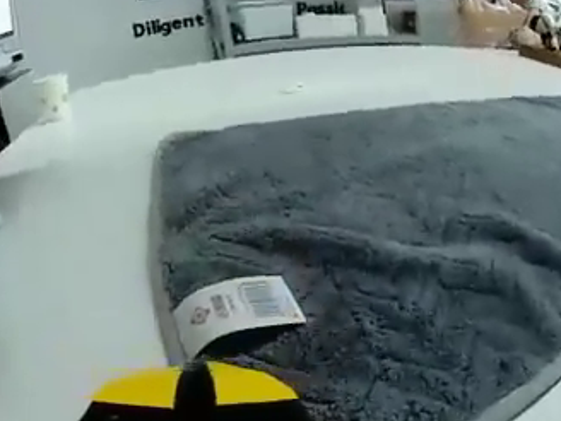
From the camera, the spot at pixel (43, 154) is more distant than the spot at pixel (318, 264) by 20.7 cm.
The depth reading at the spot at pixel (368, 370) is 11.6 cm.
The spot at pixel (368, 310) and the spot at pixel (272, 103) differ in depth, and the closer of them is the spot at pixel (368, 310).
